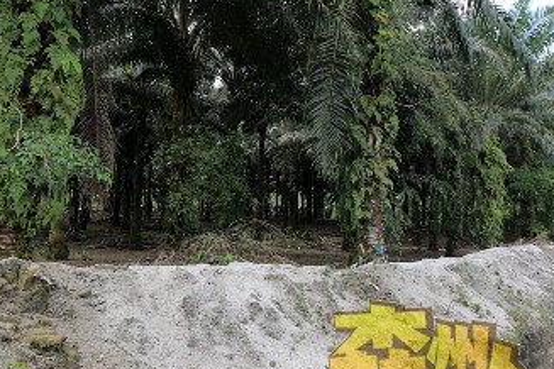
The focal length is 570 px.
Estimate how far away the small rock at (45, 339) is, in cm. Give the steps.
Edge pixels: (24, 335), (63, 346)
True size ≈ 28.2 cm
Size in pixels = √((63 - 24)² + (346 - 335)²) = 41 px
Distance from the camera = focal length · true size / size in pixels = 570 · 28.2 / 41 = 392.0 cm
